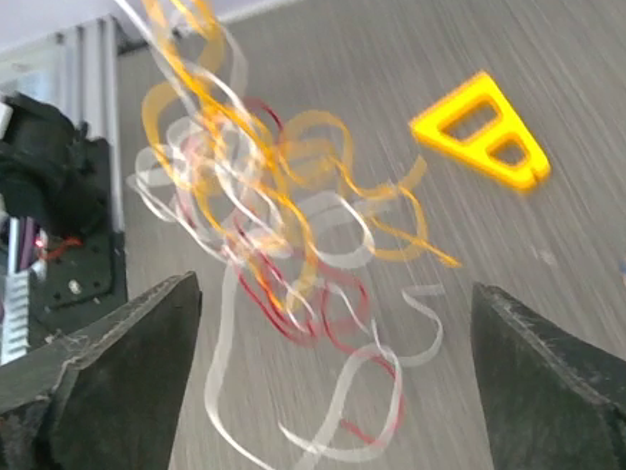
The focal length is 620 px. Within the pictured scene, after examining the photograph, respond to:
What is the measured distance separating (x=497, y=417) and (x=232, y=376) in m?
0.434

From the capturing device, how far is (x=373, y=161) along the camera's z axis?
0.608 m

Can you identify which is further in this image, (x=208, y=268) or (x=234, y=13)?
(x=234, y=13)

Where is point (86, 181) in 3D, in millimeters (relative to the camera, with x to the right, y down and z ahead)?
(-234, -56, 653)

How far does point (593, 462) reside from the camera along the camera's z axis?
0.246 feet

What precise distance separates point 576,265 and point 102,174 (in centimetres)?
48.3

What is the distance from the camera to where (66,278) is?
616 mm

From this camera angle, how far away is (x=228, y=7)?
0.840 meters

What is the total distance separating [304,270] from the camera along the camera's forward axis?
56.4 cm

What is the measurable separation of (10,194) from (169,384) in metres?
0.486

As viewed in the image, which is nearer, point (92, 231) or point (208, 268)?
point (208, 268)

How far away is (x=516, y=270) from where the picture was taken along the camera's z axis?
20.35 inches

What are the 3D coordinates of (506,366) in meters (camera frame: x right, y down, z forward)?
(0.036, 0.024, 0.114)

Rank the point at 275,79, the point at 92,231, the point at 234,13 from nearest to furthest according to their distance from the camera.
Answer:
the point at 92,231
the point at 275,79
the point at 234,13

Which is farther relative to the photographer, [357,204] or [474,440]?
[357,204]

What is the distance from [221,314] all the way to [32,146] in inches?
8.54

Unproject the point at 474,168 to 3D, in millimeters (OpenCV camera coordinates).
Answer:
(152, -62, 573)

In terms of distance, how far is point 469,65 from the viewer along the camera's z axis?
0.639 m

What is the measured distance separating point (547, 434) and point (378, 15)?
0.680m

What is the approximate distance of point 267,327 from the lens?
0.549 meters

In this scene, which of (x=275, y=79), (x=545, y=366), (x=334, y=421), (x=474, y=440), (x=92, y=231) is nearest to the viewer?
(x=545, y=366)

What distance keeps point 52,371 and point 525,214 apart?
19.84 inches

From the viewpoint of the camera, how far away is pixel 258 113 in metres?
0.678
